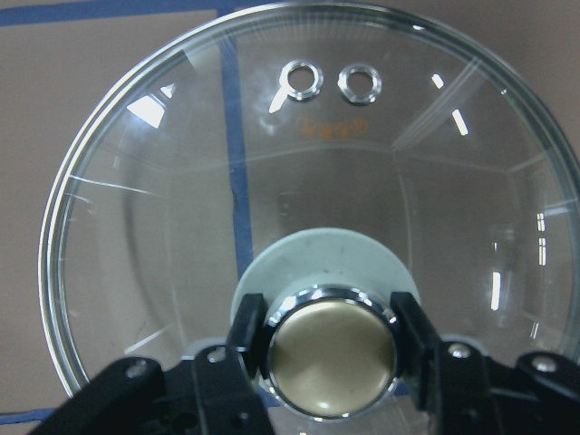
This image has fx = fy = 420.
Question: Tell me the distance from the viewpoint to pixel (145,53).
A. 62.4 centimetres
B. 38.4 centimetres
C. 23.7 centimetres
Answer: C.

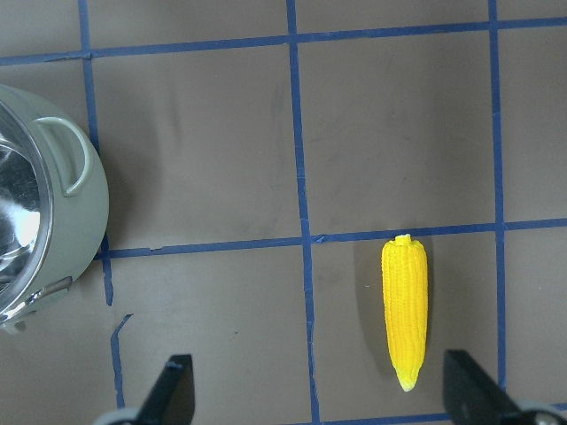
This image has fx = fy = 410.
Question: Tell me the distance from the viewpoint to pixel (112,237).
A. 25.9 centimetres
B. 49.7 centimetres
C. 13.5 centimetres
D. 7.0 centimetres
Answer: B.

